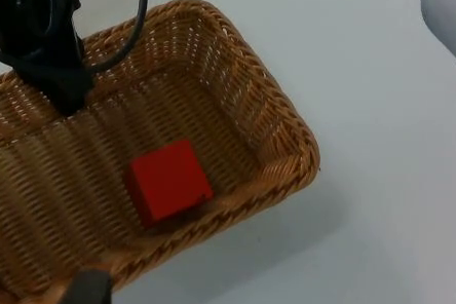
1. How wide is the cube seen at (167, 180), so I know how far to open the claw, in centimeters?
5.9cm.
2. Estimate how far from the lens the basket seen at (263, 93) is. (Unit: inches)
20.3in.
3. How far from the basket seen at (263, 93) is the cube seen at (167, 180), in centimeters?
11.5cm.
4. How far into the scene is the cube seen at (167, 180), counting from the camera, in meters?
0.469m.
